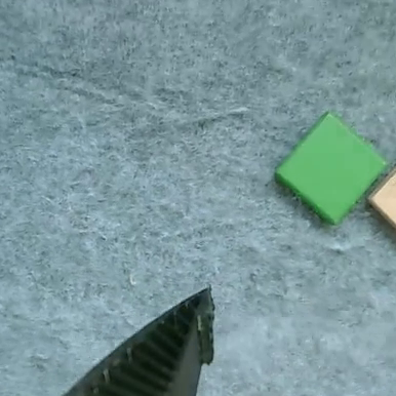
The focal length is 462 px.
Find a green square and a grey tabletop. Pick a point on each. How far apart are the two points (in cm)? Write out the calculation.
Green square: pixel (330, 166), depth ≈ 19.8 cm
Grey tabletop: pixel (65, 143), depth ≈ 20.9 cm
Gap in the image plane ≈ 11.8 cm
Depth gap = 20.9 - 19.8 = 1.1 cm
Distance = √(gap in the image plane² + depth gap²) = √(11.8² + 1.1²) = 11.9 cm
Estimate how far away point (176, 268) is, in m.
0.21
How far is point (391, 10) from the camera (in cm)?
20.1
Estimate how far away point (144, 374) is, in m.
0.10
